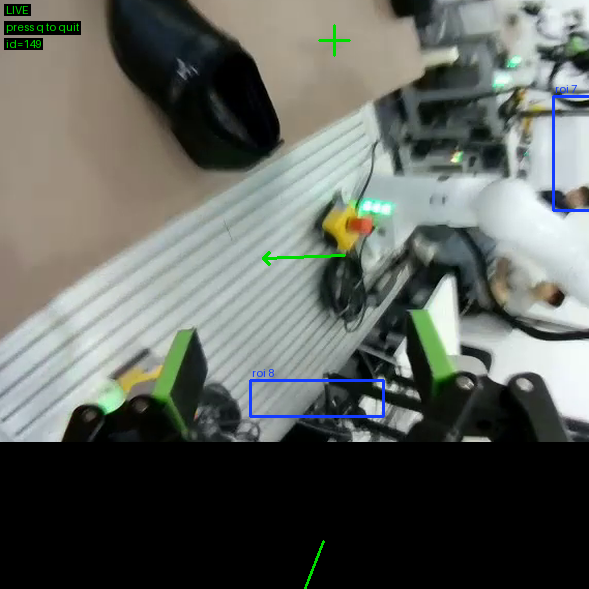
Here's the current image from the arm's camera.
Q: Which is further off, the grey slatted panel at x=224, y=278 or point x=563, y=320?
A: point x=563, y=320
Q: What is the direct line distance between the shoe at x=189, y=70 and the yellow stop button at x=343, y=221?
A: about 0.509 metres
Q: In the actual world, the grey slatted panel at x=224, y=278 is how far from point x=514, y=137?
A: about 2.342 metres
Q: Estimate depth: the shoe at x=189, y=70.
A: about 0.308 metres
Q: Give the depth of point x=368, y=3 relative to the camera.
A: about 0.654 metres
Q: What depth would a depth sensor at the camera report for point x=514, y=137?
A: about 2.199 metres
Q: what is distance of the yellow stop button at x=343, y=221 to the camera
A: about 0.758 metres
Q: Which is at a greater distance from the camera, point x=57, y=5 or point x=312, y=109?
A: point x=312, y=109
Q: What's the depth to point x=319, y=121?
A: about 0.559 metres
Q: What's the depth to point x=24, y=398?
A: about 0.370 metres
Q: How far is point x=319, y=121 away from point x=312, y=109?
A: about 0.021 metres
